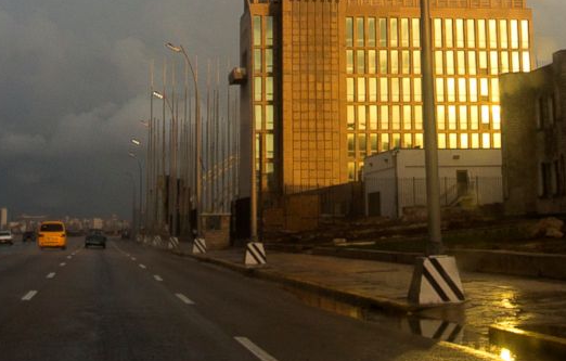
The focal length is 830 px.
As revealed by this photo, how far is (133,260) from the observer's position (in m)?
39.3

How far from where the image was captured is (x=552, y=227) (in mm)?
29744

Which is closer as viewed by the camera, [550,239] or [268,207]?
[550,239]

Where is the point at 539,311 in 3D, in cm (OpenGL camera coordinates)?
(421, -215, -1366)

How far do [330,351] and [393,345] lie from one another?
1.10 meters

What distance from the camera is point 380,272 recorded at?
82.8 ft

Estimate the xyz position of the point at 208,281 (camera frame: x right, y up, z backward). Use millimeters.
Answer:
(-2165, -2942, -24509)

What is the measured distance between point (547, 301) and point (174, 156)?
194ft

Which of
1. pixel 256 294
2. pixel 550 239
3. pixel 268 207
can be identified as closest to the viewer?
pixel 256 294

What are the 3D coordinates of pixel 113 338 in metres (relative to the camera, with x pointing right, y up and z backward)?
(-2.27, -2.12, -11.30)

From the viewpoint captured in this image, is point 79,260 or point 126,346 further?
point 79,260

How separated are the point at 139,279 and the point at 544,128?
3098 cm

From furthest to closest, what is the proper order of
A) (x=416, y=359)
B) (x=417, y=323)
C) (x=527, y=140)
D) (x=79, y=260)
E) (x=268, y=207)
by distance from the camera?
(x=268, y=207), (x=527, y=140), (x=79, y=260), (x=417, y=323), (x=416, y=359)

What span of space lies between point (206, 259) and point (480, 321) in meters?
29.0

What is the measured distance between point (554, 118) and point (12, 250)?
116 feet

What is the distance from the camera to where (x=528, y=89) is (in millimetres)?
49901

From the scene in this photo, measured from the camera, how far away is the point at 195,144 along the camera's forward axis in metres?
52.1

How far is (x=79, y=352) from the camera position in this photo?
32.9ft

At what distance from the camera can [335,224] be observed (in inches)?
2529

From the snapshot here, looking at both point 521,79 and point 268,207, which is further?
point 268,207

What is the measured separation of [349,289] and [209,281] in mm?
6435

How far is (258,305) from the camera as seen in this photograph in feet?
55.5

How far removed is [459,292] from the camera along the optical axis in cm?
1559
